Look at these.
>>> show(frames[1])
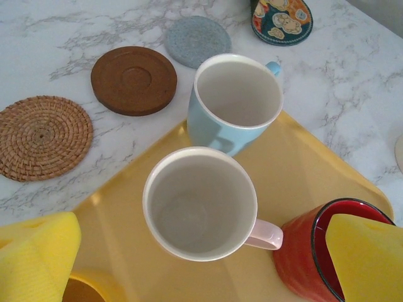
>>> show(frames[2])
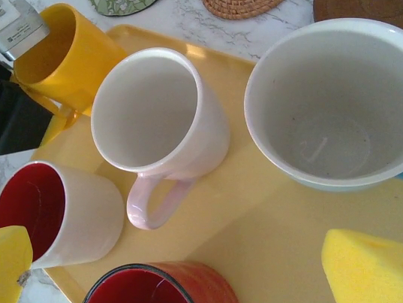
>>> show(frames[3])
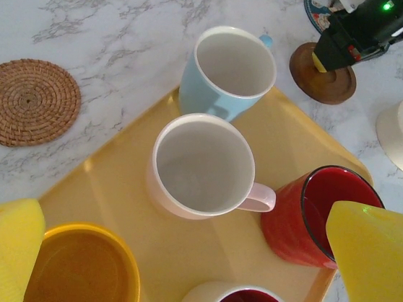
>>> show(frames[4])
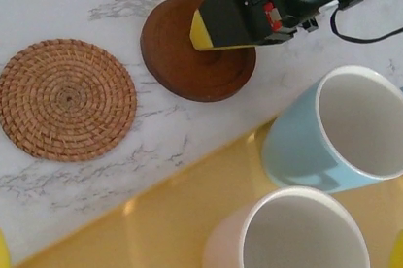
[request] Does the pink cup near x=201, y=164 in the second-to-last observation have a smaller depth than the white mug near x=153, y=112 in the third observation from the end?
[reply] no
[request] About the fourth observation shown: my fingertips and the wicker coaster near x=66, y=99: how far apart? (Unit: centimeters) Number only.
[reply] 23.6
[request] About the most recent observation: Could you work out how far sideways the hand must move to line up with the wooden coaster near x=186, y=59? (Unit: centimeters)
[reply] left: 1.3
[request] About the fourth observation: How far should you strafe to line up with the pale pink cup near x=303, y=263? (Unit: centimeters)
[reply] right: 7.1
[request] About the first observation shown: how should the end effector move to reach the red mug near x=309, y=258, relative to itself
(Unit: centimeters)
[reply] right: 8.3, down: 9.6, forward: 5.9
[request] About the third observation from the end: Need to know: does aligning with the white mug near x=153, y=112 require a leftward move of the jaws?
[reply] yes
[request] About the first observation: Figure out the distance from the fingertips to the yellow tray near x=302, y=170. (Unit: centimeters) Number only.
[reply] 25.6
